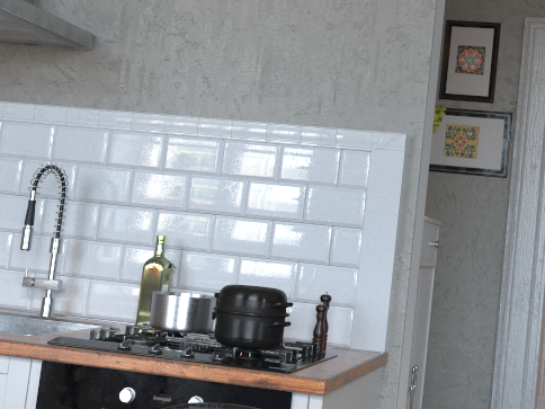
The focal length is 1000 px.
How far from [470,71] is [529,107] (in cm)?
36

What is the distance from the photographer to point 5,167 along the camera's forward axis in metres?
3.40

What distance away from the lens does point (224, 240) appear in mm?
3159

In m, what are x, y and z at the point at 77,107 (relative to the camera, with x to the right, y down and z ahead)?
(-0.63, -0.32, 3.34)

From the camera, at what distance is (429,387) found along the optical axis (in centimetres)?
494

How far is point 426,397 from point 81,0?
264 centimetres

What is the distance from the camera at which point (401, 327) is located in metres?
3.02

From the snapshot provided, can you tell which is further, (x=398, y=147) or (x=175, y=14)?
(x=175, y=14)

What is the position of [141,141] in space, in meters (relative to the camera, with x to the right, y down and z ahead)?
(-0.41, -0.20, 3.26)

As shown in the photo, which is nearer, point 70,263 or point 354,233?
point 354,233

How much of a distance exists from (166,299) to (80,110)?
2.84 feet

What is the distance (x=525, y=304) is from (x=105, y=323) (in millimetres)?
2414

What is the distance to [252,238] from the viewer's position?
10.3 ft

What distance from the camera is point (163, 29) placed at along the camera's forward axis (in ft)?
10.9

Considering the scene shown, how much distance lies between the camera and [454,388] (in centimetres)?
490

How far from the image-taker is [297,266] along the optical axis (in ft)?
10.2

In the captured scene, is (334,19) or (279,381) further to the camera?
(334,19)

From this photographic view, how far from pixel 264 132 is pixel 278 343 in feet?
2.79

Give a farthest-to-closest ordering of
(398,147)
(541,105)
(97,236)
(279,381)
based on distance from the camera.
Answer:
(541,105) > (97,236) > (398,147) > (279,381)

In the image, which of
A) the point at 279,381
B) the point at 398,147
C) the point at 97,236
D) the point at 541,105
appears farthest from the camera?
the point at 541,105

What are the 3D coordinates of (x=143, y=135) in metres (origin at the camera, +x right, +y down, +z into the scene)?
(-0.41, -0.22, 3.26)

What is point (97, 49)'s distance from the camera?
338 cm

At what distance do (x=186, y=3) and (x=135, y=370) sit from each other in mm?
1358
